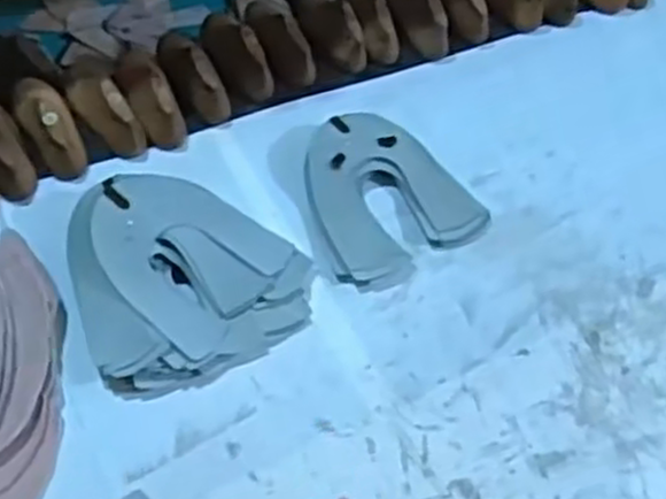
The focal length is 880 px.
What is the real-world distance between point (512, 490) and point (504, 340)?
0.142 meters

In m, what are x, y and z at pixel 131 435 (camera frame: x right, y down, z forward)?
(-0.167, 0.154, 0.723)

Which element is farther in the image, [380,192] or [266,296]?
[380,192]

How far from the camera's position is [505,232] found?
887 mm

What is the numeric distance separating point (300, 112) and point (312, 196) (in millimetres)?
125

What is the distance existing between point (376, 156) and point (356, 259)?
119 mm

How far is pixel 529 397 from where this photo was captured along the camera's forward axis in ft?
2.550

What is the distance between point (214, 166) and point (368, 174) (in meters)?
0.159

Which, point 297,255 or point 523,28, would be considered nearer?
point 297,255

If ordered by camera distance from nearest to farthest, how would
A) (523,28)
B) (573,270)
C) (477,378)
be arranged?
(477,378)
(573,270)
(523,28)

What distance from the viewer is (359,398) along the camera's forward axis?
767 mm

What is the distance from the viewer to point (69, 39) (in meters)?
1.176

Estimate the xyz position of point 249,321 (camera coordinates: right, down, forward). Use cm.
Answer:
(-7.4, 6.4, 78.0)

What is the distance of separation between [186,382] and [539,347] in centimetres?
32.3

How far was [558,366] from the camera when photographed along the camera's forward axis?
0.803 meters

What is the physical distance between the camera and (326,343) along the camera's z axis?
79.8cm

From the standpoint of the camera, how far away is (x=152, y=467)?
0.711 m

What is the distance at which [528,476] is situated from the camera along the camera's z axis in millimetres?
738

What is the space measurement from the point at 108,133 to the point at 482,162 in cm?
39.4

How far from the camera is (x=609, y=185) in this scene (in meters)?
0.935

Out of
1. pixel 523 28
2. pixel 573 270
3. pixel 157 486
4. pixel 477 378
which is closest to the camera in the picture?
pixel 157 486

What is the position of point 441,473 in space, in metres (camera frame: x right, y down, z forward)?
(0.091, 0.187, 0.732)

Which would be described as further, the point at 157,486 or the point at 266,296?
the point at 266,296
